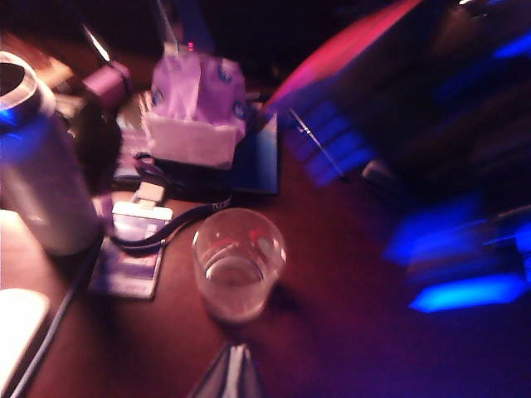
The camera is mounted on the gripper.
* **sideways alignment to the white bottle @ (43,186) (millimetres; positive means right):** -171
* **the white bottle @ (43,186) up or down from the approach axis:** down
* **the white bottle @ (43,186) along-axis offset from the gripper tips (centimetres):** 19.7
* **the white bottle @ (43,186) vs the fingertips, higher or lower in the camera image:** higher
